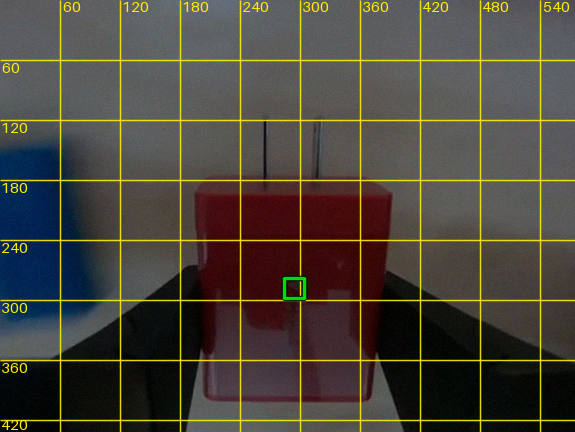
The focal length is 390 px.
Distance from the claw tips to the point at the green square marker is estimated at 21 mm.
